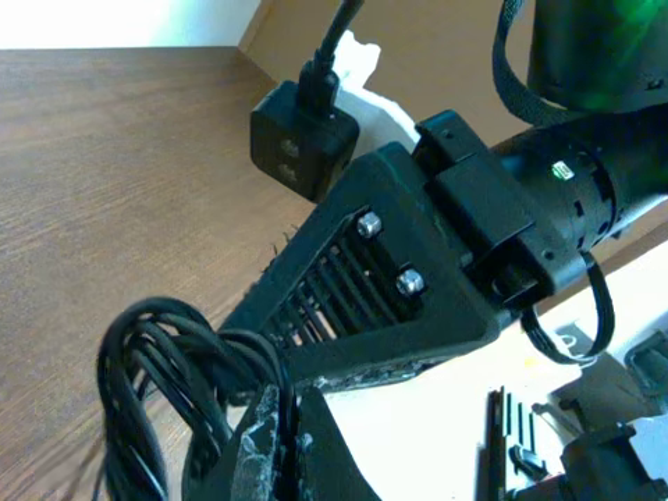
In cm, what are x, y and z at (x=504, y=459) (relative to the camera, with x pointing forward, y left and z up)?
(52.6, -19.4, -23.9)

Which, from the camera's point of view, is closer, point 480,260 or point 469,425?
point 480,260

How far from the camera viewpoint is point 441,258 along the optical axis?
5.12 inches

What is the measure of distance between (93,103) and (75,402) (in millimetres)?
381

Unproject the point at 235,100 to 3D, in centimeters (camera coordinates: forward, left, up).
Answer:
(76.8, 17.0, 25.8)

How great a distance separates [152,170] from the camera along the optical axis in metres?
0.512

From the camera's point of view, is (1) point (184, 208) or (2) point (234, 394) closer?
(2) point (234, 394)

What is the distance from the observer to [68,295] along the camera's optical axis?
347 millimetres

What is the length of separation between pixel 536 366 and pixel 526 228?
74.9 centimetres

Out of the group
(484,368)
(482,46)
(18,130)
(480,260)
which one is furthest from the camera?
(482,46)

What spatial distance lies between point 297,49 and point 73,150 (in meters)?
0.586

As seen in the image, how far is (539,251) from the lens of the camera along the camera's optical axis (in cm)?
12.9

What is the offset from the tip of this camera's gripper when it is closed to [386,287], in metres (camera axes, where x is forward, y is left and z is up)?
(0.040, -0.023, 0.023)

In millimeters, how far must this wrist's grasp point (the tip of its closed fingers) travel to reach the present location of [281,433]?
22

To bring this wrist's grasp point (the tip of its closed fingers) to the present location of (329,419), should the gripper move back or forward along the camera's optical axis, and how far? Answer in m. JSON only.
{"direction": "back", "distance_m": 0.017}

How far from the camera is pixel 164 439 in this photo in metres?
0.322

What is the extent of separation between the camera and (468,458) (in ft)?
1.716

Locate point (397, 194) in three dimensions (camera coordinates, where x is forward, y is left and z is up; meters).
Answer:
(0.137, -0.019, 0.017)

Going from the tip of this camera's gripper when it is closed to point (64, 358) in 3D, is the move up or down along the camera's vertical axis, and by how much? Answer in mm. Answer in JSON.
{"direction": "down", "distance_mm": 45}

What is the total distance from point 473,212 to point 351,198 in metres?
0.036

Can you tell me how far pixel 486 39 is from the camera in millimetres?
795

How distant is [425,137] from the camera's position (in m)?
0.145

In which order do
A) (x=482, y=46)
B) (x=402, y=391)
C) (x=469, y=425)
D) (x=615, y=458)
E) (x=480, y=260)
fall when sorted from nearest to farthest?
(x=480, y=260) → (x=615, y=458) → (x=402, y=391) → (x=469, y=425) → (x=482, y=46)

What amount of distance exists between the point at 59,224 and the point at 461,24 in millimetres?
727

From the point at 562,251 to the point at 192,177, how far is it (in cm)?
49.0

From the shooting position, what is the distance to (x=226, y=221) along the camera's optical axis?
21.00 inches

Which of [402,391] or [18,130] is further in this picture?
[402,391]
